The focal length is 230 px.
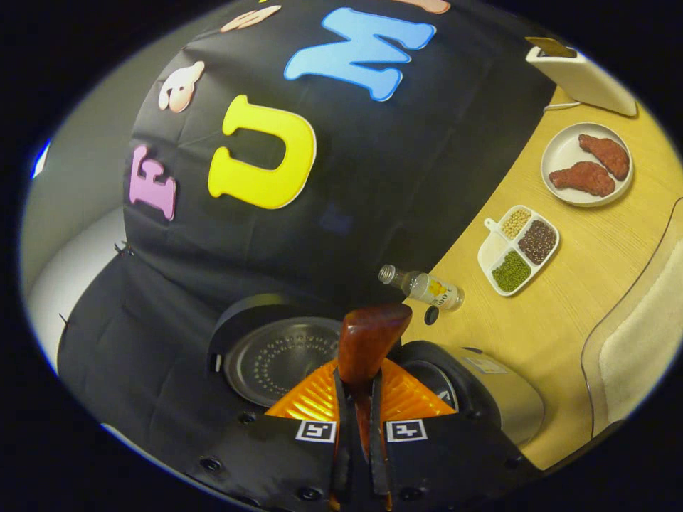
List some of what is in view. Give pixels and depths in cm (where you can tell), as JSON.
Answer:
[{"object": "small bottle", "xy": [425, 286], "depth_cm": 44.7}, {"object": "cooker", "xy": [499, 398]}, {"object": "wooden table", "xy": [563, 321]}, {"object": "plate", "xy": [563, 152]}, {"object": "spoon", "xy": [364, 341], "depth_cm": 8.8}]

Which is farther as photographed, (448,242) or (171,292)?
(171,292)

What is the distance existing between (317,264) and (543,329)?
626 mm

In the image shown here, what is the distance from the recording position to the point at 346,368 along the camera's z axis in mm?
98

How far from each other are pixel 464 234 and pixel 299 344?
53.8 cm

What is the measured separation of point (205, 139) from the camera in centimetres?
54.0

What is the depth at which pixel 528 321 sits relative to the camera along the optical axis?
0.859 ft

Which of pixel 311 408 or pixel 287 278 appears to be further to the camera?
pixel 287 278

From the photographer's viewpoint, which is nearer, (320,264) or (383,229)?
(383,229)

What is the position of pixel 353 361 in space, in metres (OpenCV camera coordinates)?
(0.005, 0.055, 0.094)

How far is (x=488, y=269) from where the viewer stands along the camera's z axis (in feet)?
1.327

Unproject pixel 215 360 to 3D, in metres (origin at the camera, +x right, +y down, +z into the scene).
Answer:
(-0.158, 0.143, 0.222)

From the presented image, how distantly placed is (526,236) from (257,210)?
690mm

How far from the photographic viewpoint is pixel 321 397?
0.286 ft

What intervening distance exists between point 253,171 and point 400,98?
17.70 inches

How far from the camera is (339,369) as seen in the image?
0.340ft

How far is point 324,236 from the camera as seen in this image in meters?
0.660

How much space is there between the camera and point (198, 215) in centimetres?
69.1
